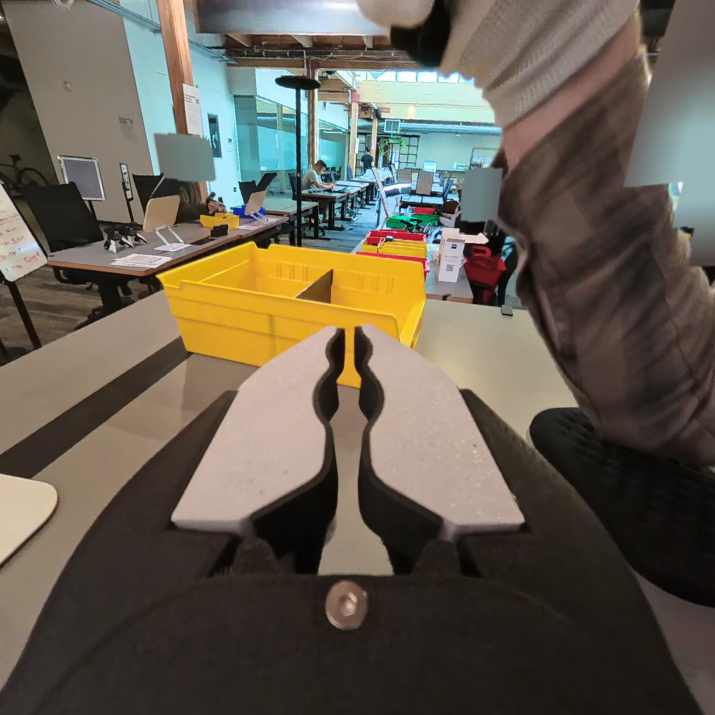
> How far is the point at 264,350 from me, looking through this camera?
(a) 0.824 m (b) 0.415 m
b
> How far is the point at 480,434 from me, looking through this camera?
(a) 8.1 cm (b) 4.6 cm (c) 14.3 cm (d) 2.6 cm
a
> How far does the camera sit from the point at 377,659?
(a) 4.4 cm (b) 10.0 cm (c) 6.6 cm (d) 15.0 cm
a
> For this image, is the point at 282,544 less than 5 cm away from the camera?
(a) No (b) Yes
a
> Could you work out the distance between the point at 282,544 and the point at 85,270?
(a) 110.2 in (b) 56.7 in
a
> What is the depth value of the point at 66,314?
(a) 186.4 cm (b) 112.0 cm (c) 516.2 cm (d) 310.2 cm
d
